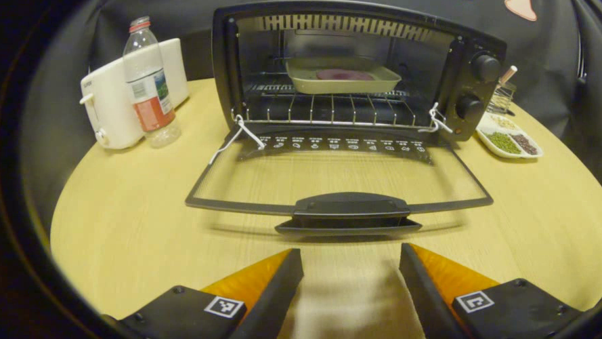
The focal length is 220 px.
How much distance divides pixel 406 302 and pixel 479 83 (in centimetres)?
29.5

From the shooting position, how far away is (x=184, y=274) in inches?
6.55

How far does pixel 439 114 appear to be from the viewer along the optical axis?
0.235 metres

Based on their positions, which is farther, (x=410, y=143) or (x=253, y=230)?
(x=410, y=143)

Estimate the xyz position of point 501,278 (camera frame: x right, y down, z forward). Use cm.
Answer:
(19.1, 13.6, 11.9)

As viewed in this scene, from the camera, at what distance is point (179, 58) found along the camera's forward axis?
1.226 ft

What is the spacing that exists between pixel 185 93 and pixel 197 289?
466 mm

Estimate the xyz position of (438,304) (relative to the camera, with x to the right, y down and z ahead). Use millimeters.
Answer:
(55, 70, 63)

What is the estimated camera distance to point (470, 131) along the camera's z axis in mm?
247

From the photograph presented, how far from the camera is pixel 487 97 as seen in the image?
0.198 m

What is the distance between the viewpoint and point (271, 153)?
0.292 meters

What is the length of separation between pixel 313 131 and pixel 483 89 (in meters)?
0.245

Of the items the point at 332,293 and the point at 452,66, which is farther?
the point at 452,66

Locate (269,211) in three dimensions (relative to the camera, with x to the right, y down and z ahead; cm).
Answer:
(-2.5, 3.8, 16.8)

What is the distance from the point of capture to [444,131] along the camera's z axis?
252mm

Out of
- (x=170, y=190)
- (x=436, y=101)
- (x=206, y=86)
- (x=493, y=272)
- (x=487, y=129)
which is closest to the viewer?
(x=493, y=272)

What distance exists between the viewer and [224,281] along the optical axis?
0.104 m

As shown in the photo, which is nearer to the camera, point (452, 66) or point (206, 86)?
point (452, 66)

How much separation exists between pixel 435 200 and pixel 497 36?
0.258 meters

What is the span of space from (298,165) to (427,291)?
0.717 feet

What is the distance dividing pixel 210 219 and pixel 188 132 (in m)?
0.217

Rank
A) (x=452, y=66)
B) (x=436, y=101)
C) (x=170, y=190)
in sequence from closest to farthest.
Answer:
(x=452, y=66) → (x=436, y=101) → (x=170, y=190)

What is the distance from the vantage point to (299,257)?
153 millimetres
